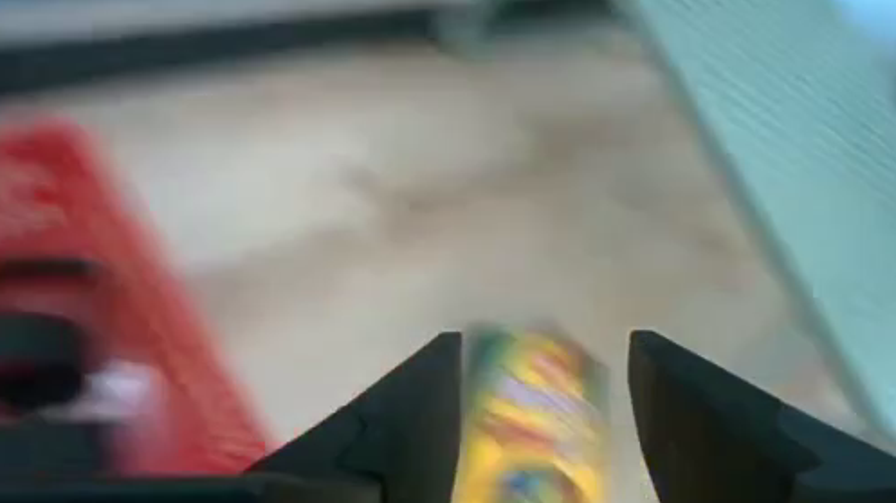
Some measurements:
So is the red basket at 17,192 left of the fingers, or right of them?
Answer: left
How far in the gripper's pointing direction does the red basket at 17,192 lie beyond the fingertips in centimeters?
Answer: 10.4 cm
